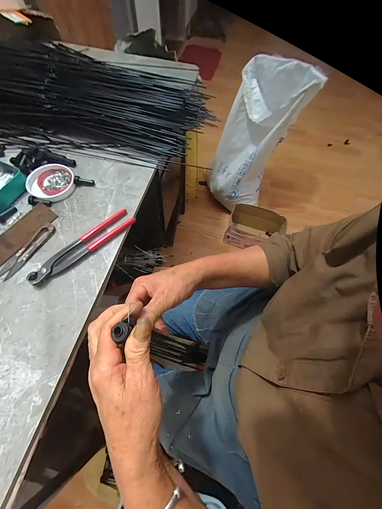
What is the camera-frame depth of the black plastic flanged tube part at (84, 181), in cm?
45.6
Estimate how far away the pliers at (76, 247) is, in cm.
38.7
